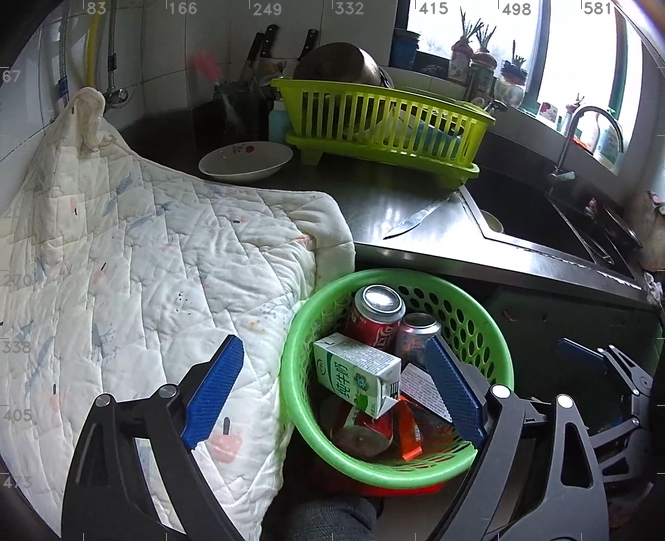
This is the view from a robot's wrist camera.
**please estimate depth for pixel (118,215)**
30.6 centimetres

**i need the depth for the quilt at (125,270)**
24.2 centimetres

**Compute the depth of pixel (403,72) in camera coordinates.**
55.0 centimetres

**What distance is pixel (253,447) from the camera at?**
15.6 centimetres

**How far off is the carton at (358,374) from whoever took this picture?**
25.5 centimetres

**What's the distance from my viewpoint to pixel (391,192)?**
43.8 centimetres

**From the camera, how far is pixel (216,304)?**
22.8 centimetres

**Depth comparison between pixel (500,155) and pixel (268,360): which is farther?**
Pixel (500,155)

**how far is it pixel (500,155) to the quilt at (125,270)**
96.5 centimetres

